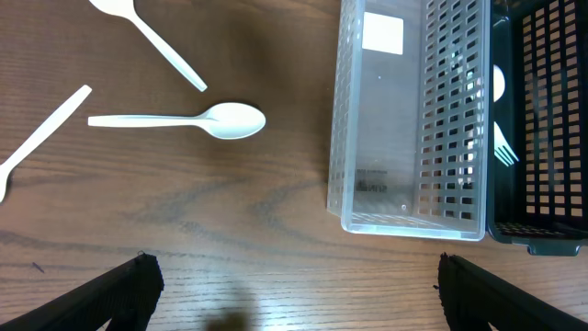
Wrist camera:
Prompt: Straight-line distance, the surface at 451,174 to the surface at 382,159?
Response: roughly 7.3 centimetres

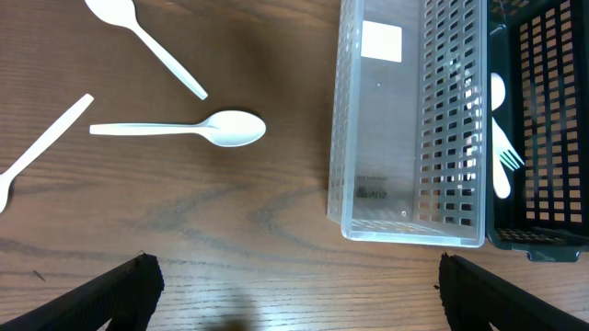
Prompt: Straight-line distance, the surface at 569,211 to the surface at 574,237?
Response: roughly 2.6 centimetres

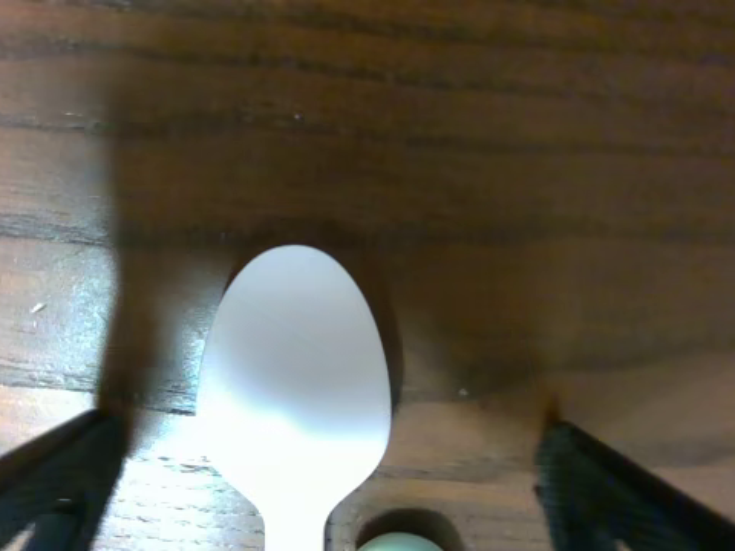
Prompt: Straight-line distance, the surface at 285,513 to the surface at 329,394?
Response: roughly 3.0 centimetres

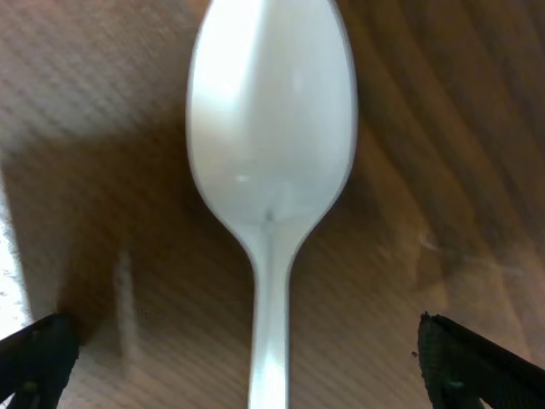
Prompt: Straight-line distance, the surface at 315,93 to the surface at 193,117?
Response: roughly 2.7 centimetres

